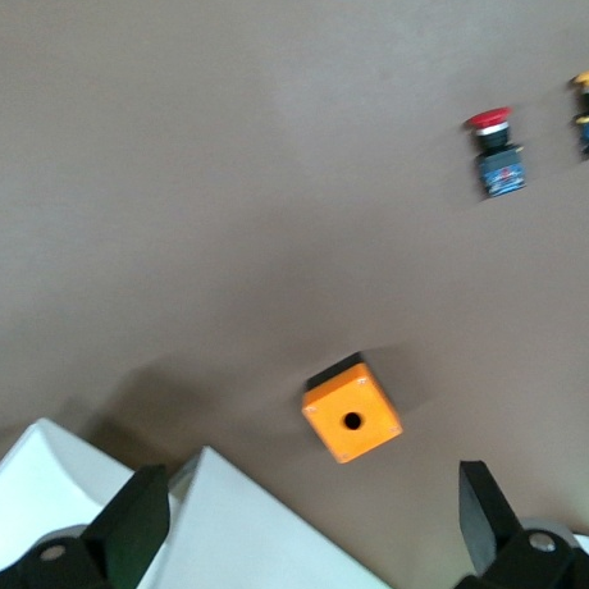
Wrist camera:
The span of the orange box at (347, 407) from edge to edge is 79 millimeters.
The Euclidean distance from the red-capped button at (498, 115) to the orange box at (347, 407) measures 314 millimeters.
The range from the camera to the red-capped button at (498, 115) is 452 millimeters.
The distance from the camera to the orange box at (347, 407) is 500 millimeters.
